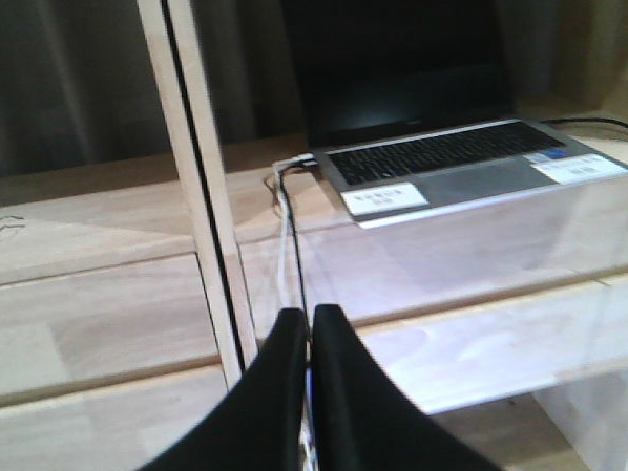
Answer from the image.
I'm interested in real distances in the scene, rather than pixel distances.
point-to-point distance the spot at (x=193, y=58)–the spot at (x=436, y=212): 277 millimeters
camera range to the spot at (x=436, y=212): 524 millimeters
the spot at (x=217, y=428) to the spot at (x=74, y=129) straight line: 872 millimeters
